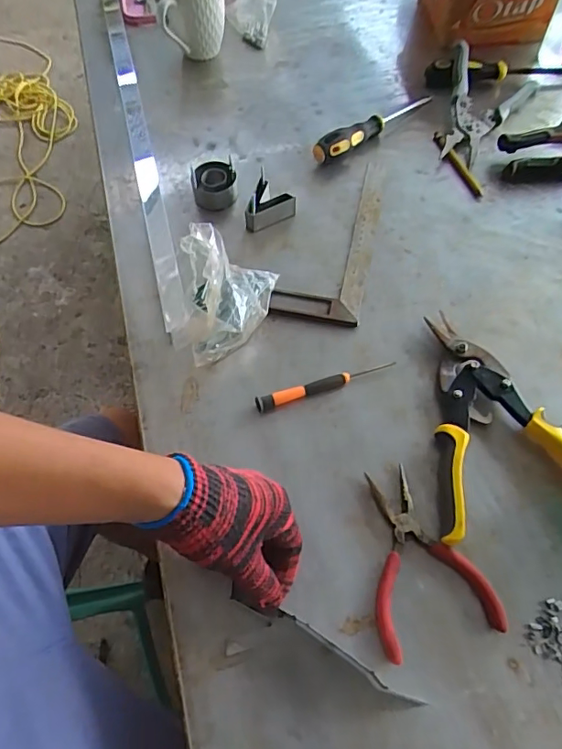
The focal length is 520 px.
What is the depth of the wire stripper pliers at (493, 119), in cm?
69.7
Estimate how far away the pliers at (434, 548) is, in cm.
44.6
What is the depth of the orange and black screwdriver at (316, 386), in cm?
51.9
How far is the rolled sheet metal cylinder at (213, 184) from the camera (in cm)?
63.8
